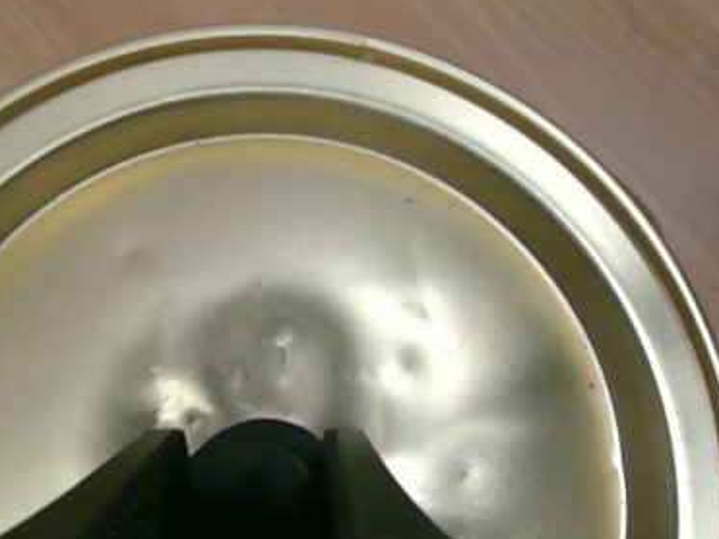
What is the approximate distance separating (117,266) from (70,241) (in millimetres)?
10

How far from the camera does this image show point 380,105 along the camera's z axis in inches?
5.63

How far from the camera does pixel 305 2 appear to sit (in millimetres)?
272

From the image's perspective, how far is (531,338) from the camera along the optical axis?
14.8 cm

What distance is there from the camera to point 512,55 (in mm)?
272

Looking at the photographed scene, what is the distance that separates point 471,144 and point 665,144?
0.15m

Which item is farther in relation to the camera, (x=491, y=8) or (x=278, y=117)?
(x=491, y=8)

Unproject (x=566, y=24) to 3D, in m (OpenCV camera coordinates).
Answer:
(0.075, -0.089, 0.276)

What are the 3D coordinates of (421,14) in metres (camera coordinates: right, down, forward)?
(0.022, -0.092, 0.274)

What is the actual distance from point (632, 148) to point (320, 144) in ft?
0.52

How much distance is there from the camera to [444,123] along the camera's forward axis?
0.14 m

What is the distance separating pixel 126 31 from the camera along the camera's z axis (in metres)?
0.27

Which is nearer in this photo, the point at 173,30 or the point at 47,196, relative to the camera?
the point at 47,196

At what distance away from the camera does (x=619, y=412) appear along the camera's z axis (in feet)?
0.47

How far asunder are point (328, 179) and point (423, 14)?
0.15 m

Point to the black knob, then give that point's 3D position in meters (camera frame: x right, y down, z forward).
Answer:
[256, 510], at (-0.015, 0.035, 0.110)

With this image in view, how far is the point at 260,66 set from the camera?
141 millimetres
